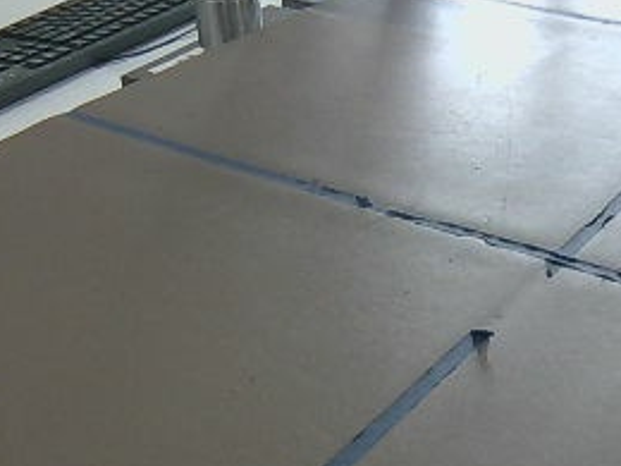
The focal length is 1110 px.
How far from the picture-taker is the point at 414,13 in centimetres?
102.2

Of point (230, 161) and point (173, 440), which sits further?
point (230, 161)

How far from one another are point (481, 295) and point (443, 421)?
113 mm

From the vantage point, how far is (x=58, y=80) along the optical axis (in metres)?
1.163

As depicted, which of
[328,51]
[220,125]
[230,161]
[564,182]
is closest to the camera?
[564,182]

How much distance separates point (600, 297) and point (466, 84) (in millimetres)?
319

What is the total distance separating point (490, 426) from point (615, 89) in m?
0.428

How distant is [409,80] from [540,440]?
453 mm

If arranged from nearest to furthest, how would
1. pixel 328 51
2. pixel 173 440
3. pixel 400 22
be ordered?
pixel 173 440
pixel 328 51
pixel 400 22

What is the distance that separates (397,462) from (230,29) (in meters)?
0.613

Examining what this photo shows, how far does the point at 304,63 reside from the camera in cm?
92.2

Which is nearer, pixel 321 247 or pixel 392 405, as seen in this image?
pixel 392 405

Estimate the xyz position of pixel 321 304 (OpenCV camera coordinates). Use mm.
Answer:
(6, 38, 594)

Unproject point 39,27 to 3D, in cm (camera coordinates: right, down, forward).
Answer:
(-28.0, -21.2, 125.8)

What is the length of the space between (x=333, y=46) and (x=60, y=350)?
0.460 metres

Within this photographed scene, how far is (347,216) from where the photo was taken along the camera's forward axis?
26.83 inches

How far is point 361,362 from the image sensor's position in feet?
1.782

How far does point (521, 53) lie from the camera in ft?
3.008

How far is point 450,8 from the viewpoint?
103.2 cm

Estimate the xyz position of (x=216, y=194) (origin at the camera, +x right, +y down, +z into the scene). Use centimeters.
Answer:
(-5.8, -2.3, 71.9)

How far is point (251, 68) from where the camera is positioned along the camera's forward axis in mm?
916

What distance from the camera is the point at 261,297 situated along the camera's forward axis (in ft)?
1.986
